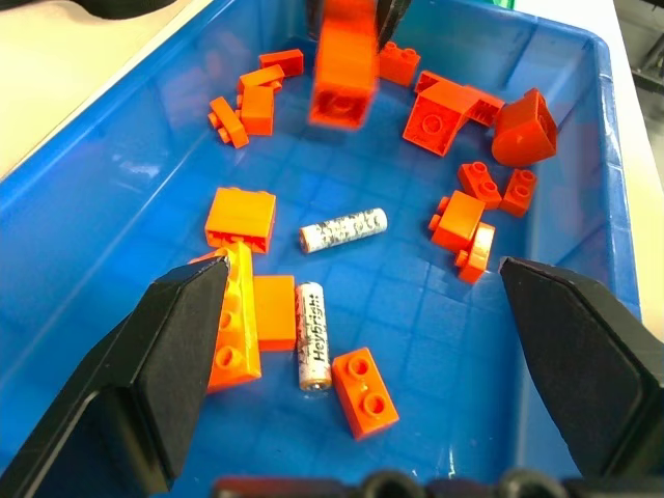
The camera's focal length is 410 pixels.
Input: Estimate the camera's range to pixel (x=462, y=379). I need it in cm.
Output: 17.5 centimeters.
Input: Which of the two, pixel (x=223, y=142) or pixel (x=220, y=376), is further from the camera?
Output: Pixel (x=223, y=142).
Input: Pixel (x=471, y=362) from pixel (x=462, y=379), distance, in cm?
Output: 0.9 centimeters.
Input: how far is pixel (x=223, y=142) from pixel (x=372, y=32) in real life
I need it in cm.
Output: 10.1 centimeters.
